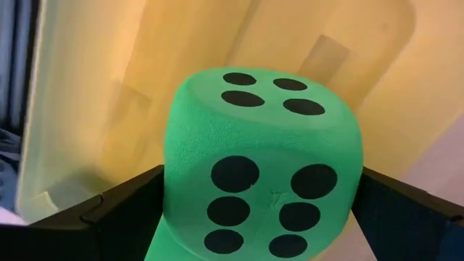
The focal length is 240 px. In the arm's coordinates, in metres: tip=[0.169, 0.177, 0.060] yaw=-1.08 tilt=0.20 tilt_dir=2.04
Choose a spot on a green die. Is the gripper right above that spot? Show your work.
Green die: pixel (262, 167)
Where the gripper would land: (255, 173)
Offset right in the picture ≈ 0.005 m
Offset up in the picture ≈ 0.018 m
Picture right, in the arm's axes = (cos(yaw), sin(yaw)) = (cos(-1.08), sin(-1.08)) = (0.471, -0.882)
Picture up, in the arm's axes = (-sin(yaw), cos(yaw)) = (0.882, 0.471)
Move = offset right · picture right + offset up · picture up = 0.005 · (0.471, -0.882) + 0.018 · (0.882, 0.471) = (0.018, 0.004) m
New position = tip + move = (0.169, 0.177) + (0.018, 0.004) = (0.187, 0.181) m
Length of the move = √(0.018² + 0.004²) = 0.018 m
Lined up (within 0.02 m)? 0.018 < 0.02, so yes
